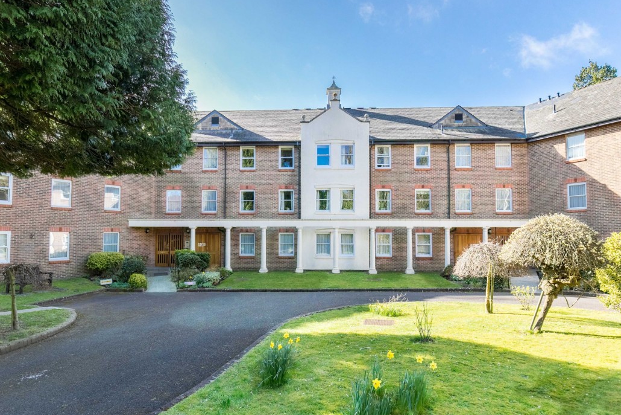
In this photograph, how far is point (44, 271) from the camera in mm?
16806

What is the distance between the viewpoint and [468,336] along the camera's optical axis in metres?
7.79

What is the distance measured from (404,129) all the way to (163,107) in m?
18.4

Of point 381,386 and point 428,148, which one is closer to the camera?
point 381,386

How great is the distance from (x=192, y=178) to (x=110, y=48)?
55.7 feet

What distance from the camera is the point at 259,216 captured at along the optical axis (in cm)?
2209

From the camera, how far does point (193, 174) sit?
74.6ft

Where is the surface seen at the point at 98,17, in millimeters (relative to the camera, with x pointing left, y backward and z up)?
(3589, -5677, 3206)

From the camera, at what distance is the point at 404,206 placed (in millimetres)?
21641

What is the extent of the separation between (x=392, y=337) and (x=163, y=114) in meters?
7.25

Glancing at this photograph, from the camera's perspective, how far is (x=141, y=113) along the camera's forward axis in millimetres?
7471

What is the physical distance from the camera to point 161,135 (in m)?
8.61

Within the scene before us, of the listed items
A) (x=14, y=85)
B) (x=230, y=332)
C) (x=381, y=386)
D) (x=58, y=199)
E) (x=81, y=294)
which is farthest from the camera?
(x=58, y=199)

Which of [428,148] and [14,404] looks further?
[428,148]

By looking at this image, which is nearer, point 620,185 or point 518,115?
point 620,185

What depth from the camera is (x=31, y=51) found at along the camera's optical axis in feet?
16.7

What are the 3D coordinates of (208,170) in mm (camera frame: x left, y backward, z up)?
(6840, -22679, 2518)

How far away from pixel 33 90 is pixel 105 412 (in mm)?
5055

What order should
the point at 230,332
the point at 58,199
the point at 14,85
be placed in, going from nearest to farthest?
the point at 14,85 < the point at 230,332 < the point at 58,199

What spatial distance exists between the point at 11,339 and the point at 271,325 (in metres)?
6.18

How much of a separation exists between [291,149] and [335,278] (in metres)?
9.09

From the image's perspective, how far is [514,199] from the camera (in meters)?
21.3

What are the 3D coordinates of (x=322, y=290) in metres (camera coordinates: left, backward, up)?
(-0.58, -15.96, -3.92)
